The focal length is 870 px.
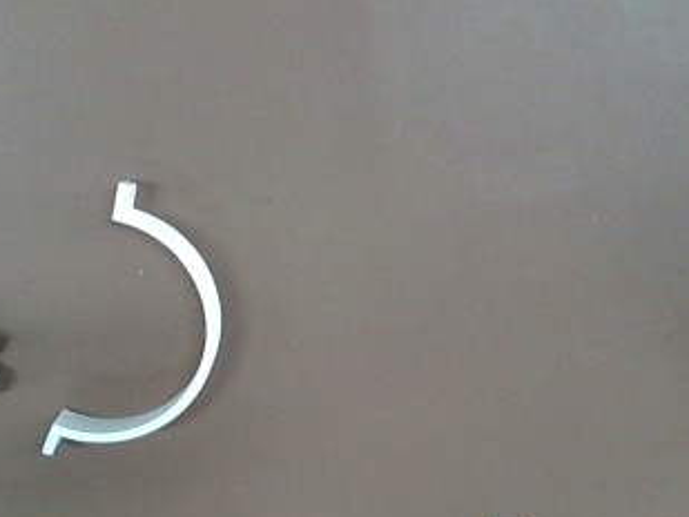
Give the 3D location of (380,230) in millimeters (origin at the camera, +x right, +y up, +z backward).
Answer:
(23, 19, -584)

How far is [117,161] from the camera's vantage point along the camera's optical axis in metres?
0.572

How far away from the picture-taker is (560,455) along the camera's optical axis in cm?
61.2

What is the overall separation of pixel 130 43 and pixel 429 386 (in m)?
0.307

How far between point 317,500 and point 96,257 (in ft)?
0.749

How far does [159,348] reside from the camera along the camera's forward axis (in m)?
0.592

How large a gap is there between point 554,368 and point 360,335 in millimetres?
134

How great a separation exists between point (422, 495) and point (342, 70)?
0.298 m

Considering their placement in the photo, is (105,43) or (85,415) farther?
(85,415)

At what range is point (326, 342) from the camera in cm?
59.5

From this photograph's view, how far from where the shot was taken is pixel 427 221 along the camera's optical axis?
58.4 cm

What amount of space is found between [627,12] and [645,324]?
20.8 cm

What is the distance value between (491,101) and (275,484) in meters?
0.302

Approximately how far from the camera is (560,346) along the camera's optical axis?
0.600 m

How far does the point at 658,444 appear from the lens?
0.613 metres

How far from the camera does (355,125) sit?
573 mm

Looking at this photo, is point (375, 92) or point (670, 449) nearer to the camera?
point (375, 92)

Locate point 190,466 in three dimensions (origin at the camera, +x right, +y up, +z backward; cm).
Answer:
(-10.8, -14.5, -60.6)

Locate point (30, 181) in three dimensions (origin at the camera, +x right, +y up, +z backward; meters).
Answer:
(-0.213, 0.052, -0.572)

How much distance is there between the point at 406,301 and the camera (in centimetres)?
59.2
